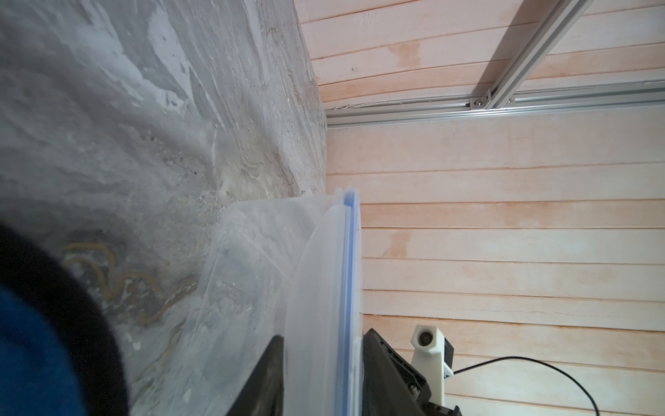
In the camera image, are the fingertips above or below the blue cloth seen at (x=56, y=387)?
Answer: above
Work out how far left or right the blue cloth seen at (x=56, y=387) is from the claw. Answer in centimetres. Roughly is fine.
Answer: left 8
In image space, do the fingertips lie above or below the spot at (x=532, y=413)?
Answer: above
